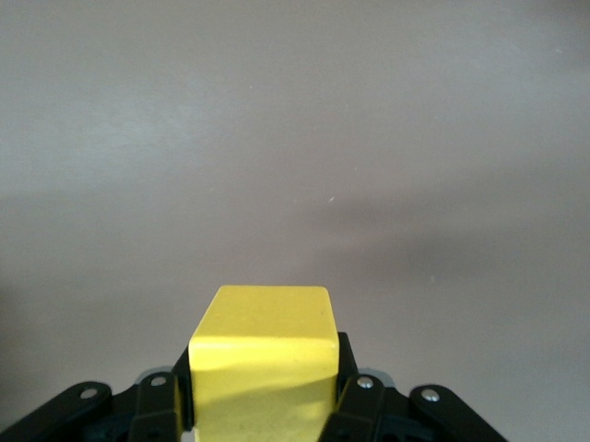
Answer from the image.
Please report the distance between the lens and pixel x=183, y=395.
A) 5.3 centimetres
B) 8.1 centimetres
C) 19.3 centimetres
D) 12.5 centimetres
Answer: D
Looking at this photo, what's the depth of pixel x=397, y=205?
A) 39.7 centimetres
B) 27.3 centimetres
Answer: A
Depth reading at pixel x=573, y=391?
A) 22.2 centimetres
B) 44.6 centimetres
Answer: B
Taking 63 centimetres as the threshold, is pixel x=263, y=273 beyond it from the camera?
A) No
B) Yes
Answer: A
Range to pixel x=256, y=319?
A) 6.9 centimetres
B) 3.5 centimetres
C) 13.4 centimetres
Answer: C
